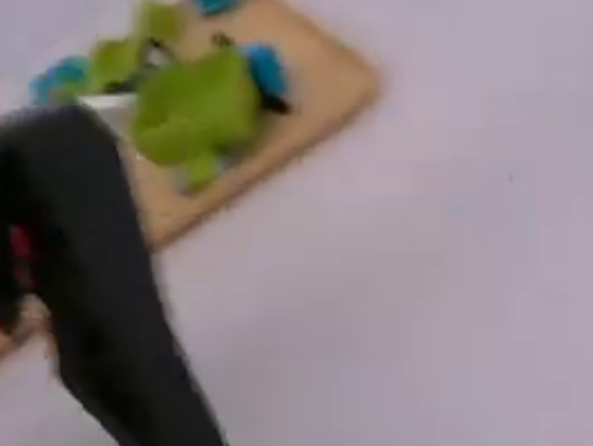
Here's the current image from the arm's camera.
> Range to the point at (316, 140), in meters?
0.490 meters
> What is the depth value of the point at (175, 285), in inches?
17.7 inches
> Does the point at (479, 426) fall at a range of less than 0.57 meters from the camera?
yes
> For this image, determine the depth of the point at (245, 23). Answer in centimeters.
62.8 centimeters
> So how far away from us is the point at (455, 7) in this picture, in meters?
0.529 meters
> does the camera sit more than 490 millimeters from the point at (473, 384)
no
